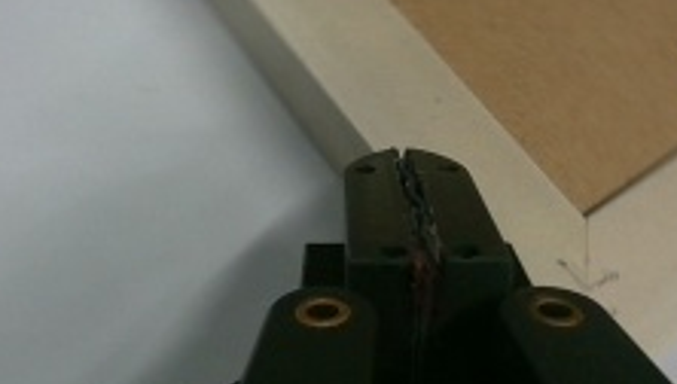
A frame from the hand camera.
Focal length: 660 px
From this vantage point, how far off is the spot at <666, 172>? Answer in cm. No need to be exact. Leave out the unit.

15

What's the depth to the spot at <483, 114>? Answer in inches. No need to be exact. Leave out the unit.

6

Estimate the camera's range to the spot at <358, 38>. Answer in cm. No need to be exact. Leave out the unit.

16

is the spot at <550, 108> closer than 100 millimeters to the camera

no

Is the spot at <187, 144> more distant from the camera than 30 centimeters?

no

